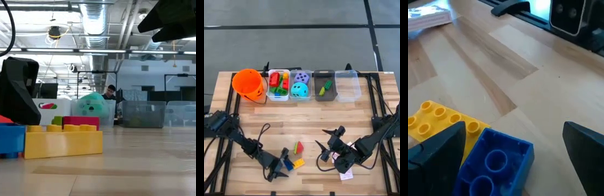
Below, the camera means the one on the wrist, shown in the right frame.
How should the TCP move, along its own three axes, to reach the blue brick at x=495, y=162? Answer in a sentence.
Answer:
Shift 1.3 cm left, 1.4 cm down and 1.3 cm back.
